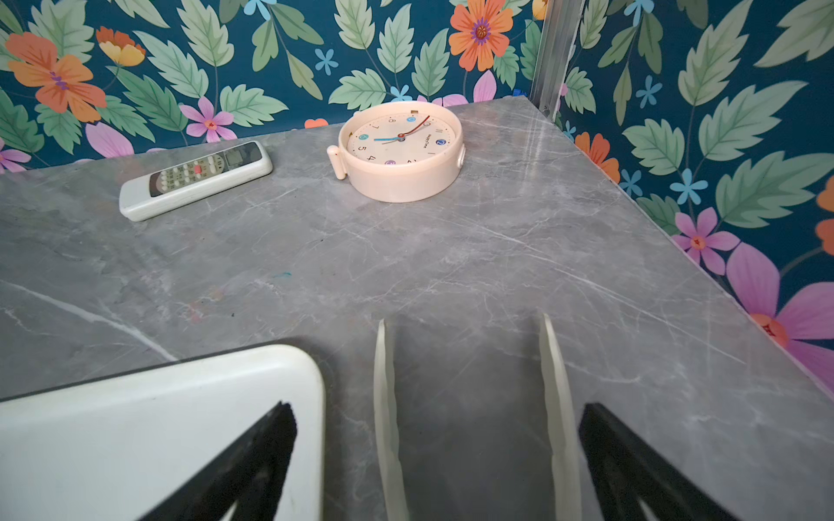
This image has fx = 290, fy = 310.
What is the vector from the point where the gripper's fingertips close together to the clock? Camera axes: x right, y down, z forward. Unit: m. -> (-0.035, -0.138, 0.182)
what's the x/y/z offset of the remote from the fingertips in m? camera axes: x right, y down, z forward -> (-0.262, -0.105, 0.186)
